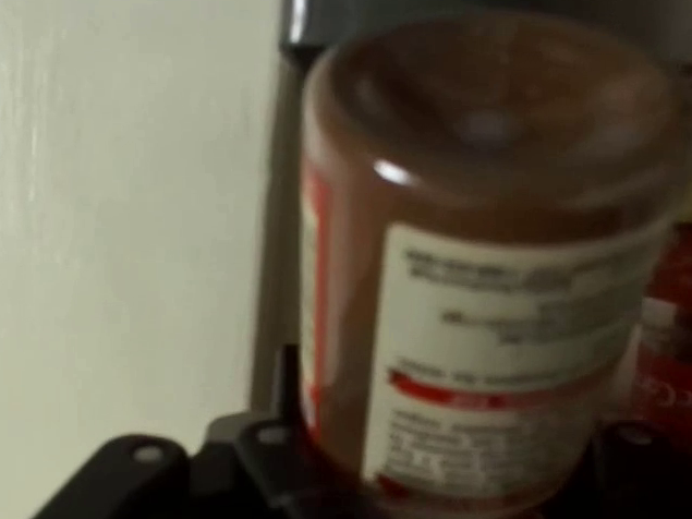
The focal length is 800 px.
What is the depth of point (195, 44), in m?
0.183
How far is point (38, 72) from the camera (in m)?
0.191
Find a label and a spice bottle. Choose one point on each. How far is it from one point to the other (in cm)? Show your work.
Label: at (506, 318), depth ≈ 9.5 cm
Spice bottle: at (438, 177), depth ≈ 8.8 cm
Difference in the image plane ≈ 1.8 cm
Depth difference = 9.5 - 8.8 = 0.7 cm
Total distance = sqrt(difference in the image plane^2 + depth difference^2) = sqrt(1.8^2 + 0.7^2) = 1.9 cm
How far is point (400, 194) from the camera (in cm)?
9.0
